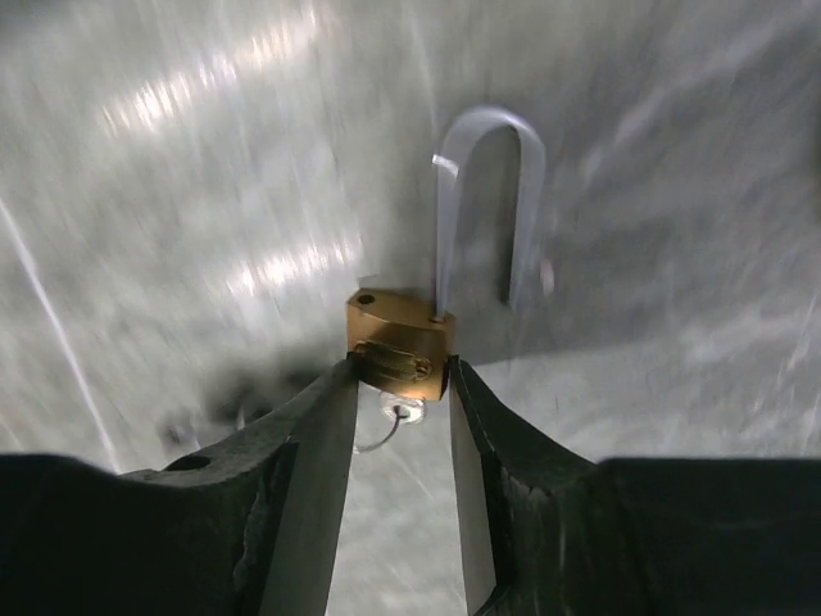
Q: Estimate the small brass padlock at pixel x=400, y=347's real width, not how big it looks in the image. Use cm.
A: 2.9 centimeters
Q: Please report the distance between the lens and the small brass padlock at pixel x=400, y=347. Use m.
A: 0.141 meters
